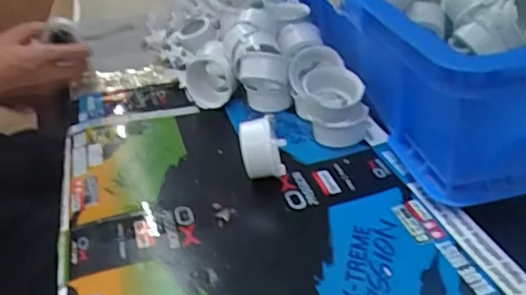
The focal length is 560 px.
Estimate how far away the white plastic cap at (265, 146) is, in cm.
48.2
